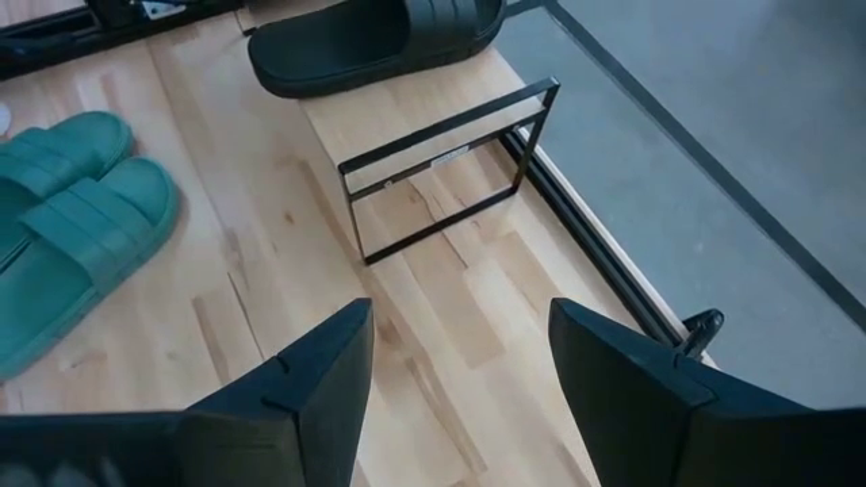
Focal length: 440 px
which direction should the robot hand go, and how much, to face the strap at (x=443, y=19) straight on
Left: 0 cm and up: 11 cm
From the tips of the fingers, how far forward along the approach axis is the strap at (x=443, y=19)?
Around 33 cm
